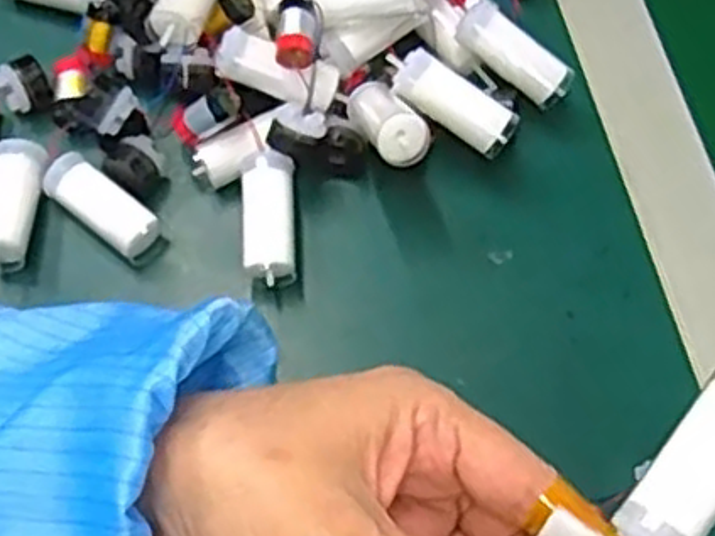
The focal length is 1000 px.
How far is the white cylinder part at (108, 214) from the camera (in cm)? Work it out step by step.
Endpoints: (50, 163), (152, 246)
Physical size ≈ 5.3 cm
Size in the image = √((152 − 50)² + (246 − 163)²) = 132 px
Depth = focal length × physical size / size in the image = 1000 × 5.3 / 132 = 40.2 cm
